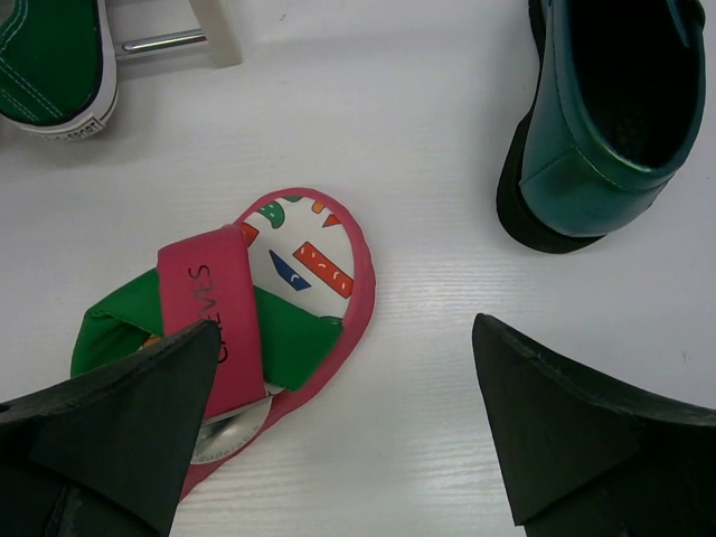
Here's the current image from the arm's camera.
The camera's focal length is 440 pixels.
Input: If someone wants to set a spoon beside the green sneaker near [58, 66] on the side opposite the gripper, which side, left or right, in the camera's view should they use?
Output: left
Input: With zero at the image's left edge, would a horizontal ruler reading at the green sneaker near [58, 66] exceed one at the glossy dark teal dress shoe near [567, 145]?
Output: no
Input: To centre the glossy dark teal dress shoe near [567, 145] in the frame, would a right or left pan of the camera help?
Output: right
